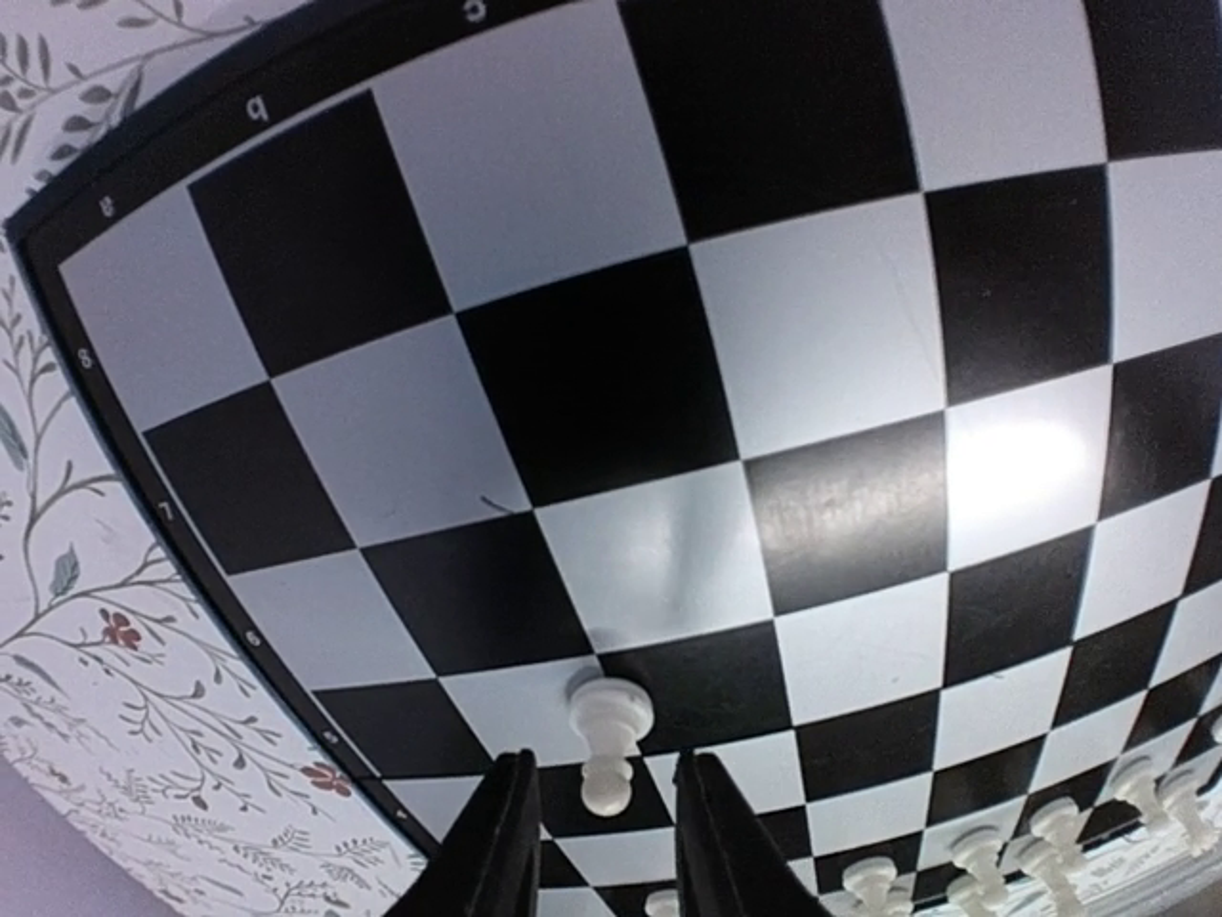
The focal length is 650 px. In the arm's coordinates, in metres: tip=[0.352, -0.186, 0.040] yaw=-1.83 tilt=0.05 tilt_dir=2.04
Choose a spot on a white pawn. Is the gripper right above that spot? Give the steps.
White pawn: pixel (608, 707)
Spot straight below the gripper: (611, 722)
Offset right in the picture: about -0.001 m
Offset up in the picture: about -0.001 m
Picture right, in the arm's axes = (cos(yaw), sin(yaw)) = (cos(-1.83), sin(-1.83)) = (-0.256, -0.967)
Picture up, in the arm's axes = (-sin(yaw), cos(yaw)) = (0.967, -0.256)
Move = offset right * picture right + offset up * picture up = -0.001 * (-0.256, -0.967) + (-0.001) * (0.967, -0.256) = (-0.001, 0.001) m
Goal = tip + move = (0.352, -0.186) + (-0.001, 0.001) = (0.351, -0.185) m
Distance to move = sqrt((-0.001)^2 + 0.001^2) = 0.001 m
Lined up (within 0.02 m)? 0.001 < 0.02, so yes
